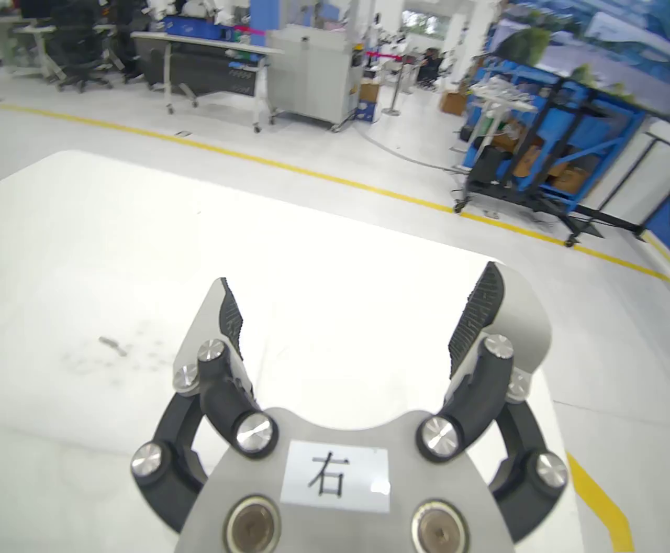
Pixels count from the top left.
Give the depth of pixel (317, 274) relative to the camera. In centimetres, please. It's roughly 39.3 centimetres from the lens.
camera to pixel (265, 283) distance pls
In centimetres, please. Approximately 36.5 centimetres.
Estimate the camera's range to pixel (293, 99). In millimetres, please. Pixel (293, 99) sits about 2856 millimetres away.
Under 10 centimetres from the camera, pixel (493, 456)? no
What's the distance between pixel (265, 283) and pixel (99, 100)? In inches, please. Just about 187.5 inches.
